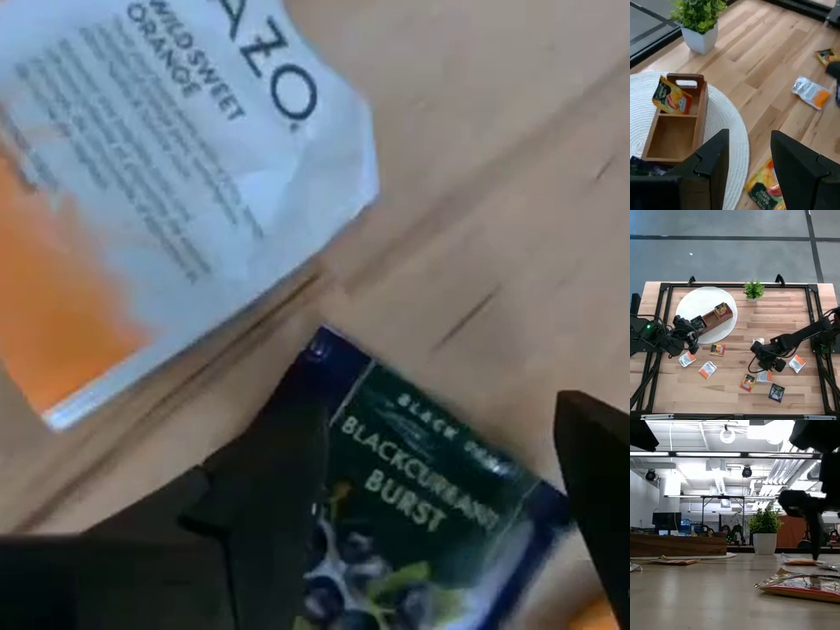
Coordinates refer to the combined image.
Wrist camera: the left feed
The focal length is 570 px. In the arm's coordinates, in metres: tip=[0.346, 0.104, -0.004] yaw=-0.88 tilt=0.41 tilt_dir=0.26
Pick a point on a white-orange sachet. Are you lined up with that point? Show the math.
White-orange sachet: at (107, 193)
Spot straight below the gripper: (448, 409)
Error right in the picture ≈ -0.065 m
Error up in the picture ≈ 0.041 m
Picture right, in the arm's axes = (cos(yaw), sin(yaw)) = (cos(-0.88), sin(-0.88)) = (0.637, -0.771)
Picture up, in the arm's axes = (-sin(yaw), cos(yaw)) = (0.771, 0.637)
Move = error right * picture right + error up * picture up = -0.065 * (0.637, -0.771) + 0.041 * (0.771, 0.637) = (-0.010, 0.076) m
New position = tip + move = (0.346, 0.104) + (-0.010, 0.076) = (0.336, 0.180) m
Distance to move = sqrt((-0.010)^2 + 0.076^2) = 0.077 m
Lined up (within 0.02 m)? 0.077 >= 0.02, so no
